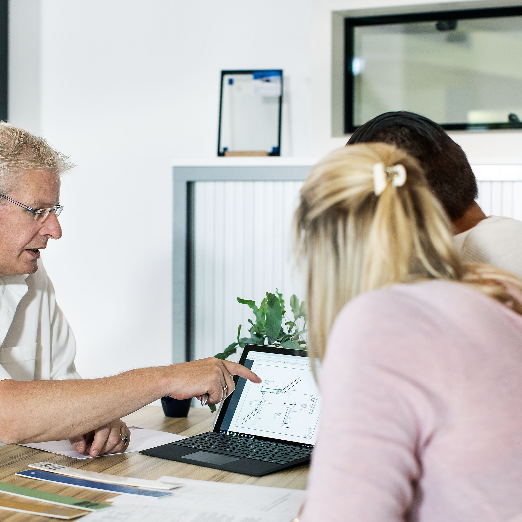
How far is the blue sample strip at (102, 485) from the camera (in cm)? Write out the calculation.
Edges: (20, 472), (162, 496)
True size: about 24.0 cm
Size in the image = sqrt((162 - 20)^2 + (496 - 472)^2) = 144 px
Focal length: about 690 px
Distance = focal length * true size / size in the image = 690 * 24.0 / 144 = 115.0 cm
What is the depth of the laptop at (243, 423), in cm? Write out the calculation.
Edges: (142, 451), (311, 451)
True size: about 35.4 cm
Size in the image = 311 - 142 = 169 px
Distance = focal length * true size / size in the image = 690 * 35.4 / 169 = 144.5 cm
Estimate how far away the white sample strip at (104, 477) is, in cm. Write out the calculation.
Edges: (29, 464), (174, 488)
True size: about 25.6 cm
Size in the image = sqrt((174 - 29)^2 + (488 - 464)^2) = 147 px
Distance = focal length * true size / size in the image = 690 * 25.6 / 147 = 120.2 cm
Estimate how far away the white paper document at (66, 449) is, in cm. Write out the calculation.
Edges: (21, 444), (186, 437)
True size: about 35.1 cm
Size in the image = sqrt((186 - 21)^2 + (444 - 437)^2) = 165 px
Distance = focal length * true size / size in the image = 690 * 35.1 / 165 = 146.8 cm
